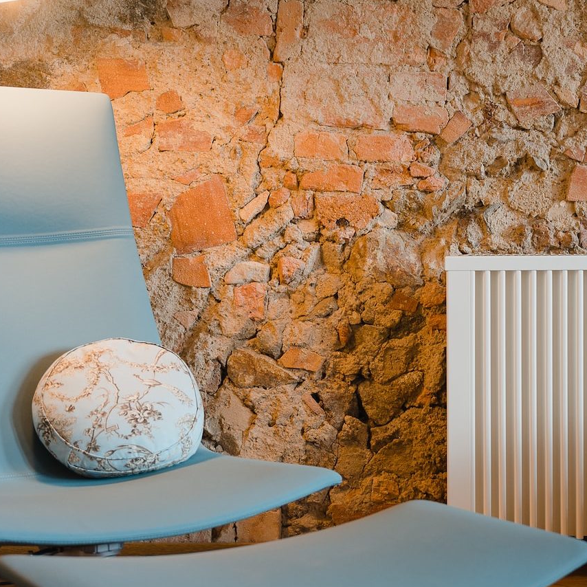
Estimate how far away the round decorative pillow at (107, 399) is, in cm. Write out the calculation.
Edge pixels: (31, 411), (203, 411)
Physical size: about 25.6 cm
Apparent size = 203 - 31 = 172 px
Focal length: about 920 px
Distance = focal length * physical size / apparent size = 920 * 25.6 / 172 = 136.9 cm
